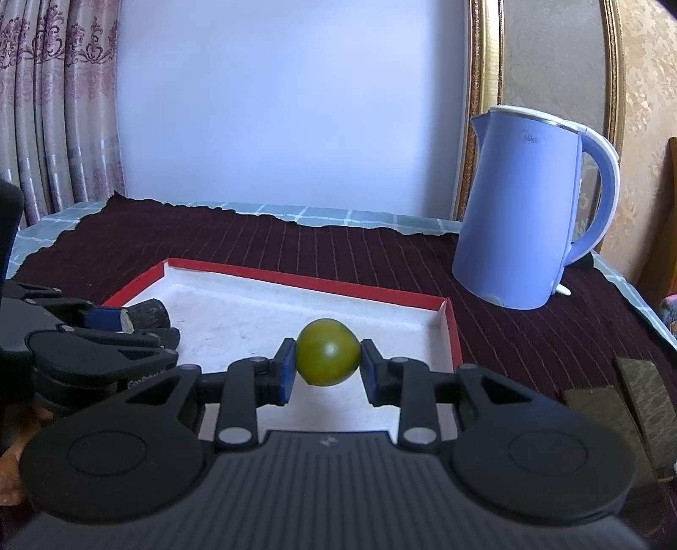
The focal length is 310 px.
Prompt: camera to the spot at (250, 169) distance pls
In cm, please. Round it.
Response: Close to 89 centimeters.

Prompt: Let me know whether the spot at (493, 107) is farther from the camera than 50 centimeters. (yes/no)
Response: No

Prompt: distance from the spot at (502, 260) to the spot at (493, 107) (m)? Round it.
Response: Straight line: 0.18 meters.

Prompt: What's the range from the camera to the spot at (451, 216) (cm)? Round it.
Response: Looks like 73 centimeters.

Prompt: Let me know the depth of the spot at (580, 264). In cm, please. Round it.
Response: Approximately 41 centimeters.

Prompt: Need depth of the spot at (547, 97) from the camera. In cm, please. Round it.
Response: Estimated at 49 centimeters.

